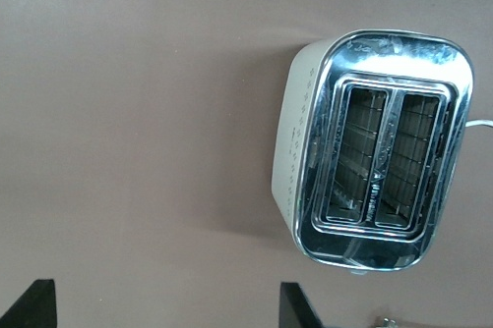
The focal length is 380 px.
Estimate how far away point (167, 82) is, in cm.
55.5
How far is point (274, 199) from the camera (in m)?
0.59
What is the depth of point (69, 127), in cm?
57.3
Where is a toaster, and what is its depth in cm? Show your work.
Position in the image: (376, 105)
Endpoints: (342, 266), (390, 31)
Size in pixels = sqrt((390 - 342)^2 + (266 - 31)^2) = 240 px
Real size: about 24.6 cm
Depth = focal length * real size / size in pixels = 380 * 24.6 / 240 = 39.0 cm
